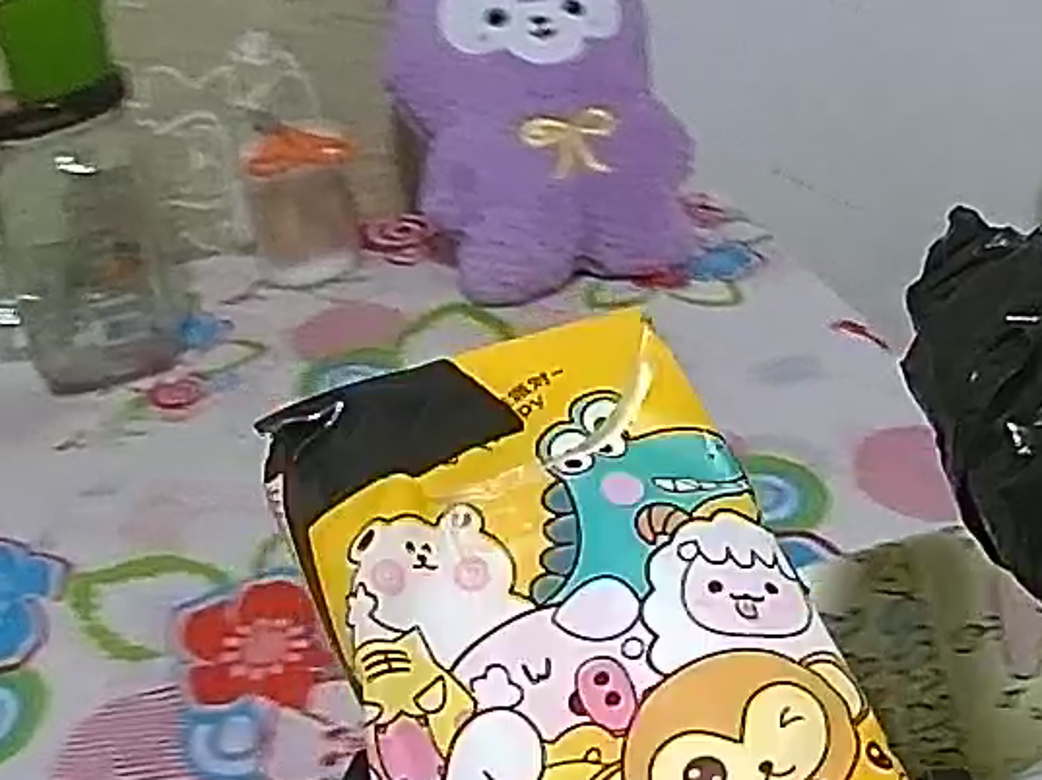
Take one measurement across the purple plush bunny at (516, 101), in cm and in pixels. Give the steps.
Actual span ≈ 11.8 cm
Edge pixels: (418, 127), (648, 68)
Apparent span = sqrt((648 - 418)^2 + (127 - 68)^2) = 237 px
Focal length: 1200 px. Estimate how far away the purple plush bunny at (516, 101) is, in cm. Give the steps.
Distance from the camera = focal length * actual span / apparent span = 1200 * 11.8 / 237 = 59.7 cm
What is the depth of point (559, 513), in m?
0.121
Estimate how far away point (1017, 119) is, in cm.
79.7
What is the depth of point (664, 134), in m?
0.579
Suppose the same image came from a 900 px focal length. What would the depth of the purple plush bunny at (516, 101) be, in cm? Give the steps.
Distance from the camera = focal length * actual span / apparent span = 900 * 11.8 / 237 = 44.8 cm
